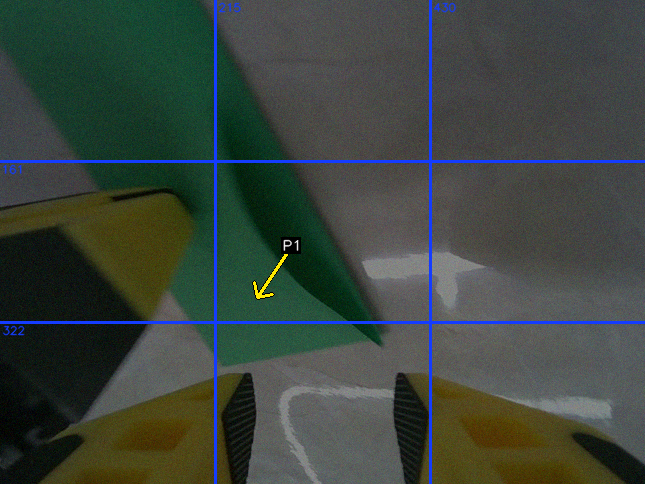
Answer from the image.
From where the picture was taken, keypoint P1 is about 157 millimeters away.
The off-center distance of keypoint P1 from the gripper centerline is 26 millimeters left.
